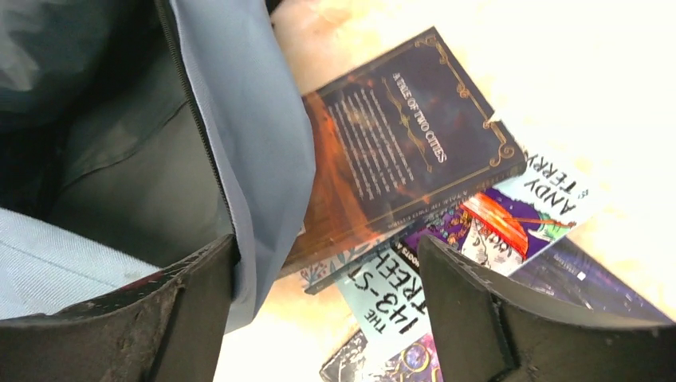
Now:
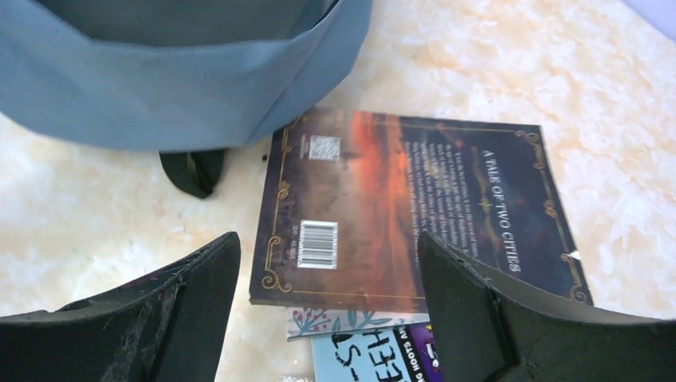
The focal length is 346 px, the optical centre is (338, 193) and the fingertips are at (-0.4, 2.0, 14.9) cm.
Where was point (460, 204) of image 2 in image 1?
[383, 132]
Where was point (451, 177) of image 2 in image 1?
[371, 114]
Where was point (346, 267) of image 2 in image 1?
[311, 226]
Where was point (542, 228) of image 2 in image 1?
[459, 111]
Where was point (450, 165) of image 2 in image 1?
[368, 105]
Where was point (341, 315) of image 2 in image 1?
[333, 259]
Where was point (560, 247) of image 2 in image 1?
[479, 119]
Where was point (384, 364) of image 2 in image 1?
[393, 273]
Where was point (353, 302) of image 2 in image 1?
[325, 249]
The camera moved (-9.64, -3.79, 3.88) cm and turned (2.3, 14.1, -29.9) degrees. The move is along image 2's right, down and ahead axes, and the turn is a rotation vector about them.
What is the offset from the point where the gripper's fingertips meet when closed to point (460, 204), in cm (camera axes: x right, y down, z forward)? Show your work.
In image 1: (383, 132)
Lens distortion: small
Corrected for the turn = (383, 132) rotated by (-2.3, -14.1, 29.9) degrees = (322, 155)
Parallax in x = 322 − 460 = -138 px
Pixels from centre = 322 − 338 = -16 px
Depth = (focal length × move right − pixels from centre × move ahead) / parallax = (346 × (-9.64) − (-16) × 3.88) / (-138) = (-3335.44 − (-62.08)) / (-138) = -3273.36 / (-138) = 23.7 cm
Right of the camera = (x − centre x) × depth / focal length = (460 − 338) × 23.7 / 346 = 8.4 cm
Down from the camera = (y − centre y) × depth / focal length = (204 − 193) × 23.7 / 346 = 0.8 cm
From the fingertips = (right, down, depth) − fingertips = (8.4, 0.8, 23.7) − (-0.4, 2.0, 14.9) = (8.8, -1.2, 8.8) cm
Would the fingertips close on that exact spot? no
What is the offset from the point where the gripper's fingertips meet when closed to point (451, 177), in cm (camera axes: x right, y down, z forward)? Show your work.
In image 1: (371, 114)
Lens distortion: small
Corrected for the turn = (371, 114) rotated by (-2.3, -14.1, 29.9) degrees = (320, 133)
Parallax in x = 320 − 451 = -131 px
Pixels from centre = 320 − 338 = -18 px
Depth = (focal length × move right − pixels from centre × move ahead) / parallax = (346 × (-9.64) − (-18) × 3.88) / (-131) = (-3335.44 − (-69.84)) / (-131) = -3265.6 / (-131) = 24.9 cm
Right of the camera = (x − centre x) × depth / focal length = (451 − 338) × 24.9 / 346 = 8.1 cm
Down from the camera = (y − centre y) × depth / focal length = (177 − 193) × 24.9 / 346 = -1.2 cm
From the fingertips = (right, down, depth) − fingertips = (8.1, -1.2, 24.9) − (-0.4, 2.0, 14.9) = (8.5, -3.2, 10.0) cm
Would the fingertips close on that exact spot? no
